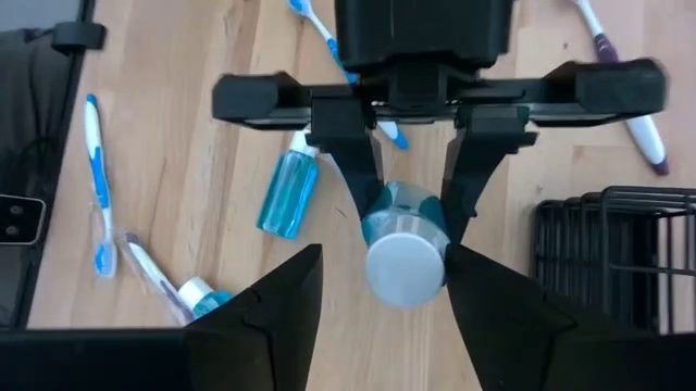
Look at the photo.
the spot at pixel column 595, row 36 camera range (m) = 0.277
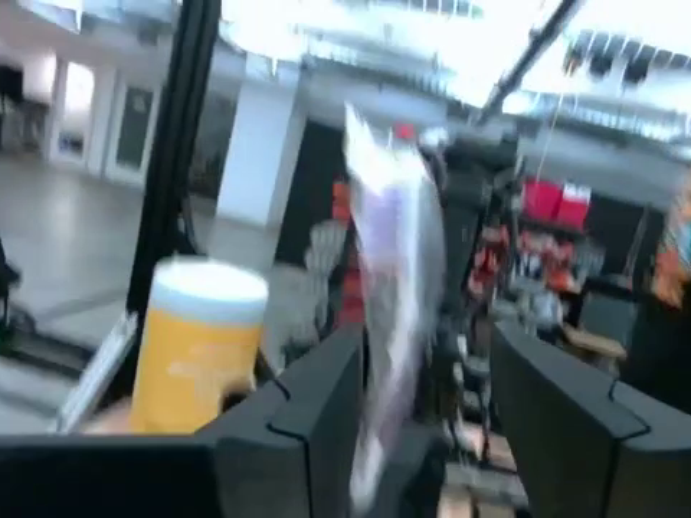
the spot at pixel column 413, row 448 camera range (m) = 0.236
